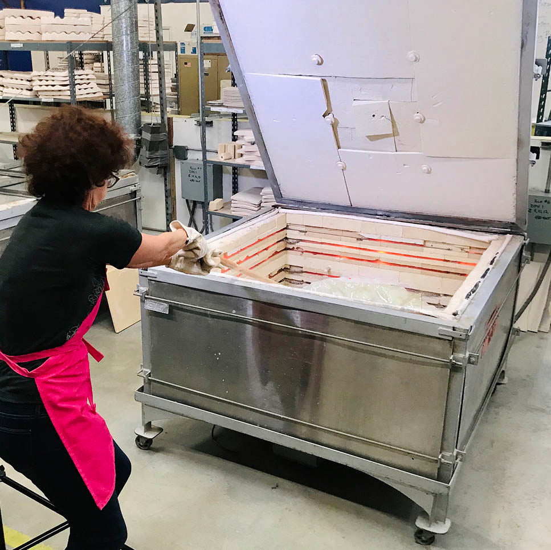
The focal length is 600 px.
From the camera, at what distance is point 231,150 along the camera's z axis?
399 centimetres

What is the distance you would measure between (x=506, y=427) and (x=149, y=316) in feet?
5.08

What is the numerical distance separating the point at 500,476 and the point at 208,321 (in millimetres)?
1215

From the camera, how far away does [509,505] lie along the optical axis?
2.03 meters

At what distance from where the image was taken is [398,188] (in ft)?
7.92

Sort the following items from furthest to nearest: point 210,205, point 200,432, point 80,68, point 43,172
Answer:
point 80,68 > point 210,205 > point 200,432 > point 43,172

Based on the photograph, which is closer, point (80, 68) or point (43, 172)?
point (43, 172)

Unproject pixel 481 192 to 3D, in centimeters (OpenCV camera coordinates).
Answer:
(77, -31, 224)

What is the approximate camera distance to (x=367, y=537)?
6.16 feet

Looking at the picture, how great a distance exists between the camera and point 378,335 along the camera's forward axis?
170 centimetres

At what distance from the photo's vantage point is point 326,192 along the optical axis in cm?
261

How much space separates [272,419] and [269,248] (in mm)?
854

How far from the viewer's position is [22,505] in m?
2.01

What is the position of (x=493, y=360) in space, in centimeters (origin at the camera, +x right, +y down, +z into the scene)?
(85, 34, 236)

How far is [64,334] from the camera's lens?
4.09 ft

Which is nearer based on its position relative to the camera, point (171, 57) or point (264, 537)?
point (264, 537)

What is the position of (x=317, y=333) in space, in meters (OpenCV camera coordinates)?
(0.12, 0.18, 1.79)

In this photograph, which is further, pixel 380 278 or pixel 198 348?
pixel 380 278

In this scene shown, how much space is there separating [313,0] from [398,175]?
756mm

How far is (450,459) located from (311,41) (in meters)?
1.39

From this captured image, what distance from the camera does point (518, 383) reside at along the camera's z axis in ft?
9.38

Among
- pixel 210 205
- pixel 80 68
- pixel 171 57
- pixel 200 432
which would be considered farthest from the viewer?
pixel 171 57

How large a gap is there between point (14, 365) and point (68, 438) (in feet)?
0.63
